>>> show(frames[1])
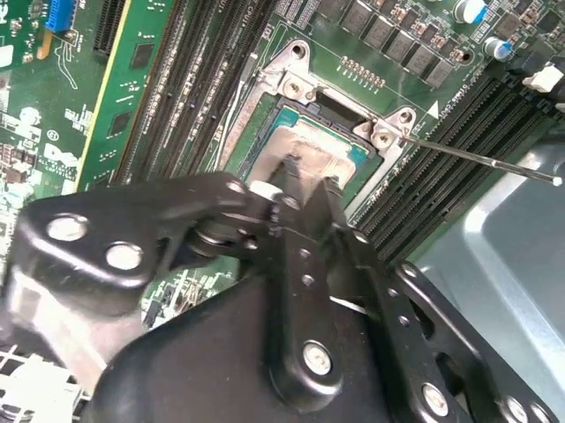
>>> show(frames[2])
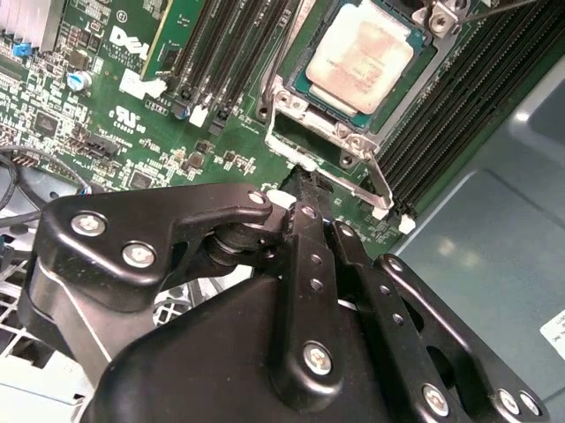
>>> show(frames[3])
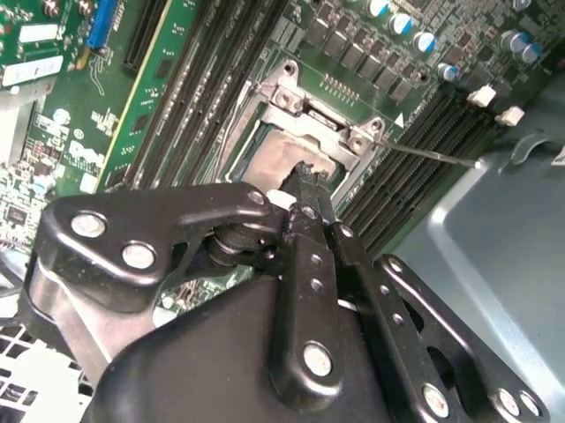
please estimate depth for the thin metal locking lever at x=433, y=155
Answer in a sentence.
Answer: The camera sees the thin metal locking lever at x=433, y=155 at a depth of 19.6 centimetres.
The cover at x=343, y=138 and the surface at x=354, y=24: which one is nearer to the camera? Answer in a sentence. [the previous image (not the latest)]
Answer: Of the two, the cover at x=343, y=138 and the surface at x=354, y=24, the one nearest the camera is the surface at x=354, y=24.
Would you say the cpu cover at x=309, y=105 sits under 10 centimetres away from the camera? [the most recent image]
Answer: no
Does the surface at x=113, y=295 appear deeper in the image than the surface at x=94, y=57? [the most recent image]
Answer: no
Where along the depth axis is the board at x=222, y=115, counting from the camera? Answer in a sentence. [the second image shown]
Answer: The board at x=222, y=115 appears at a camera distance of 17.7 centimetres.
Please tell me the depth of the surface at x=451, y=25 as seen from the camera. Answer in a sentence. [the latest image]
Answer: The distance between the lens and the surface at x=451, y=25 is 16.6 centimetres.
